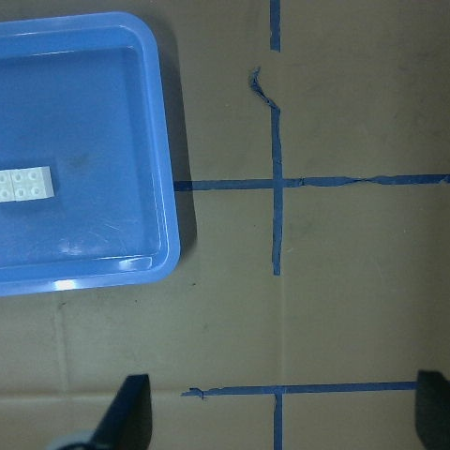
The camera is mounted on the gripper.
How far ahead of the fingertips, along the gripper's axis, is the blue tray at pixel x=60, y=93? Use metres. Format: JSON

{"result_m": 0.305}

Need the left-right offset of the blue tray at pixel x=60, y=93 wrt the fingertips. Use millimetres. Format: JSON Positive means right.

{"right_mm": -208}

